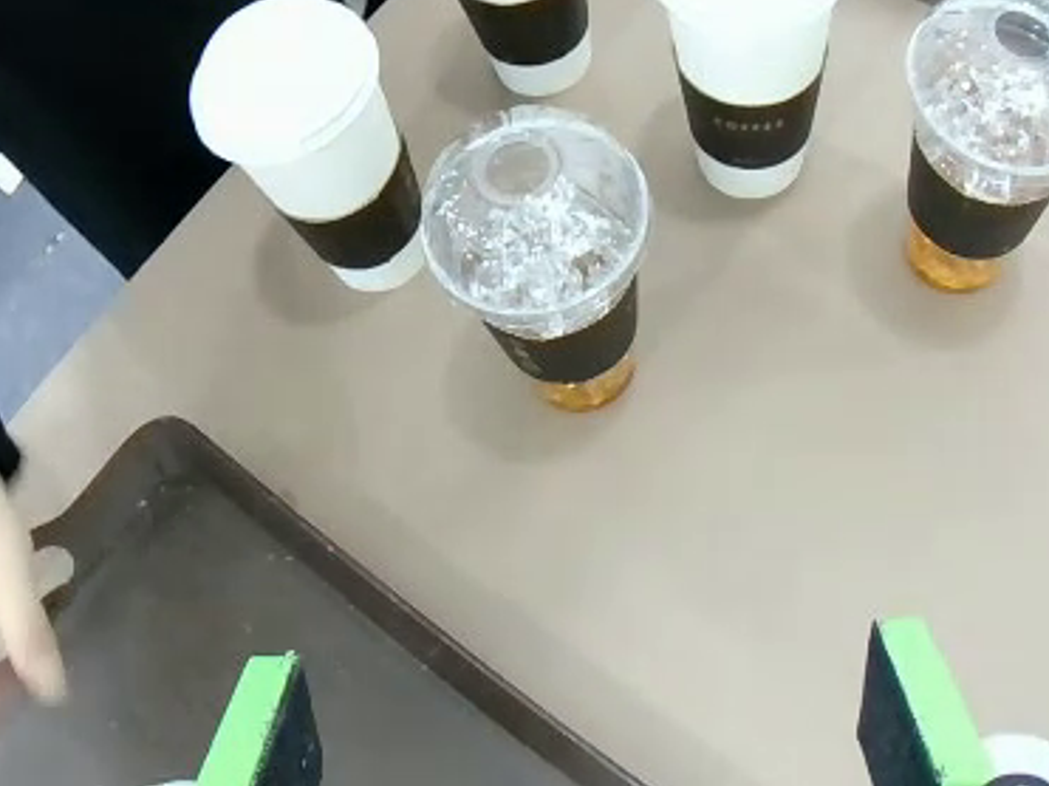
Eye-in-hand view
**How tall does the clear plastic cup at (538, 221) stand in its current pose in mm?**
168 mm.

